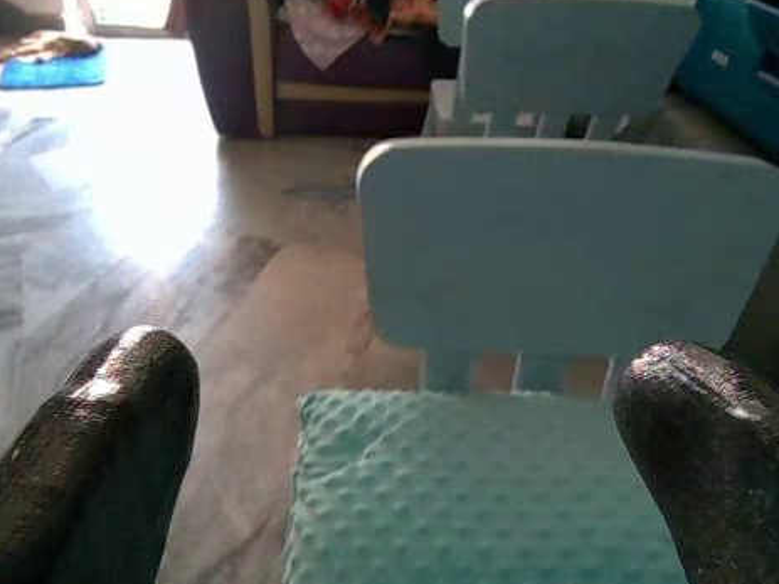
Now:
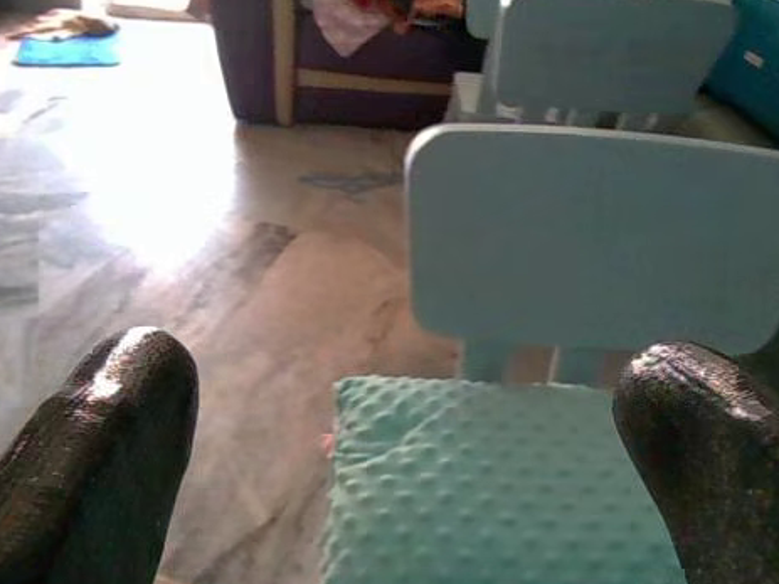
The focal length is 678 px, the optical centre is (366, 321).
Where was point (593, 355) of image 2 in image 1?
[556, 362]
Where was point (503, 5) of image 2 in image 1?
[467, 16]
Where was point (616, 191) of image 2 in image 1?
[565, 199]
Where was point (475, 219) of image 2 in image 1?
[427, 232]
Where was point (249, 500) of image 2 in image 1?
[233, 515]
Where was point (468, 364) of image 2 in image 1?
[430, 374]
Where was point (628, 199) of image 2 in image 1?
[578, 207]
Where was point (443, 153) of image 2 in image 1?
[394, 169]
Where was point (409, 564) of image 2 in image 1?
[366, 578]
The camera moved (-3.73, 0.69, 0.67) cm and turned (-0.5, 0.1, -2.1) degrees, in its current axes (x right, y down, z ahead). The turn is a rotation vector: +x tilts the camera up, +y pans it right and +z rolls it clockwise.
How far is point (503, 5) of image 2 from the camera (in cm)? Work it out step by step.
Match in image 1: (467, 16)
Lens distortion: small
Corrected for the turn = (467, 16) rotated by (0.5, -0.1, 2.1) degrees = (477, 13)
Shift in x = 477 − 503 = -26 px
Pixels from centre = 477 − 366 = 111 px
Depth = (focal length × move right − pixels from centre × move ahead) / shift = (678 × (-3.73) − 111 × 0.67) / (-26) = (-2528.94 − 74.37) / (-26) = -2603.31 / (-26) = 100.1 cm
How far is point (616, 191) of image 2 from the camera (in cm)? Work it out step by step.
Match in image 1: (565, 199)
Lens distortion: small
Corrected for the turn = (565, 199) rotated by (0.5, -0.1, 2.1) degrees = (568, 200)
Shift in x = 568 − 616 = -48 px
Pixels from centre = 568 − 366 = 202 px
Depth = (focal length × move right − pixels from centre × move ahead) / shift = (678 × (-3.73) − 202 × 0.67) / (-48) = (-2528.94 − 135.34) / (-48) = -2664.28 / (-48) = 55.5 cm
